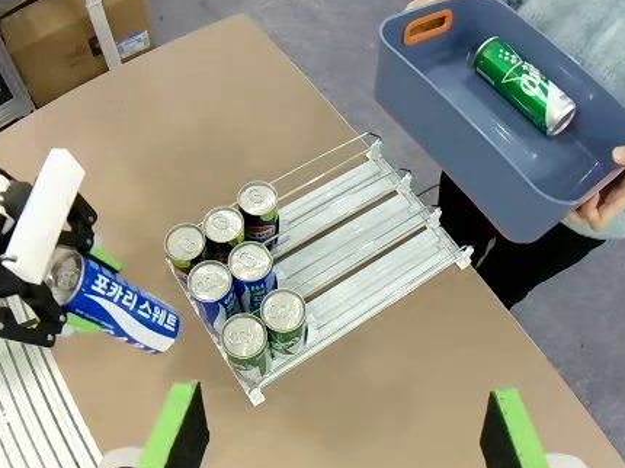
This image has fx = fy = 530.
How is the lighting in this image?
Bright and fairly even

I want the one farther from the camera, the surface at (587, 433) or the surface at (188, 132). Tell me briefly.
The surface at (188, 132), I'd say.

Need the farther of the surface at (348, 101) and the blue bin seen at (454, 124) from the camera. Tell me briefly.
The surface at (348, 101) is farther.

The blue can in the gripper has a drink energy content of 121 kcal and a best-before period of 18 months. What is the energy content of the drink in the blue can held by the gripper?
121 kcal

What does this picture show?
It shows a robotic gripper holding a blue drink can beside a partly filled can rack on a table, with a person holding a bin nearby.

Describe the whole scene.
Drink cans stand in rows at one end of a white rack on a brown table, while a robotic gripper at the left holds a blue can. At the upper right, a person holds a blue-grey bin with a green can lying in it. A cardboard box sits in the upper left corner.

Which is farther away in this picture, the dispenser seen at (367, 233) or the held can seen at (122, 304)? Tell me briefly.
It's the dispenser.

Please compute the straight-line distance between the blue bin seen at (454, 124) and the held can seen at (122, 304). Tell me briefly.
About 14.5 inches.

